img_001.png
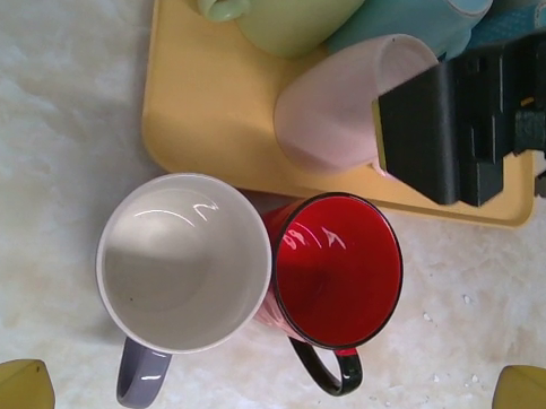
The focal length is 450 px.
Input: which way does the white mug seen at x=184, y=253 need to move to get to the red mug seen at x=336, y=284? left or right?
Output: Right
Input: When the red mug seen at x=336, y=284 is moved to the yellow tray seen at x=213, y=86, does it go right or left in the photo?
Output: Left
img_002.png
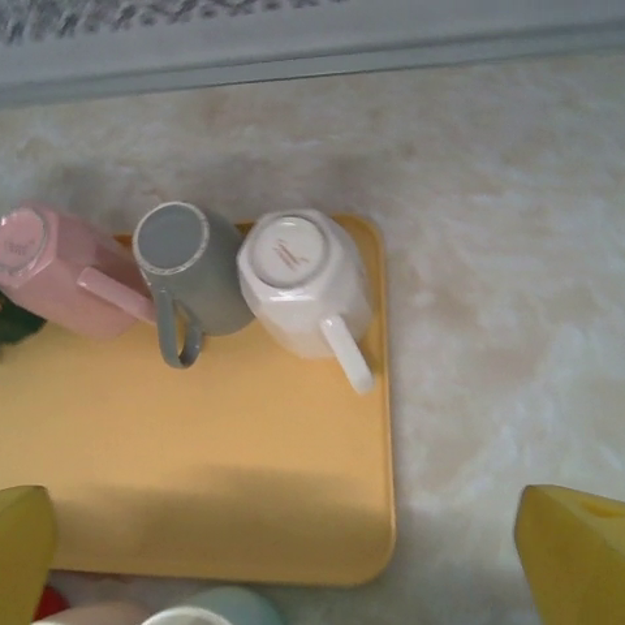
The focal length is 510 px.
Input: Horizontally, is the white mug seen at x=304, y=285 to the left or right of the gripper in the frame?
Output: Right
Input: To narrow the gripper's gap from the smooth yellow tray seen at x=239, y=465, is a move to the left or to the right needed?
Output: Left
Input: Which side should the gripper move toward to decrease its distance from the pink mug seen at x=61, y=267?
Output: Left
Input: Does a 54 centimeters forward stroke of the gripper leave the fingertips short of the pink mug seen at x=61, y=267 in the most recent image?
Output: No
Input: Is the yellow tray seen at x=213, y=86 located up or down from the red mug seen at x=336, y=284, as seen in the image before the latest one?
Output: Up
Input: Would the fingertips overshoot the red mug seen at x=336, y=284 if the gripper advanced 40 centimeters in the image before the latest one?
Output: Yes
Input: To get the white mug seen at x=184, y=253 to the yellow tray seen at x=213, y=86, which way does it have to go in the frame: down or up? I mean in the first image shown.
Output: Up
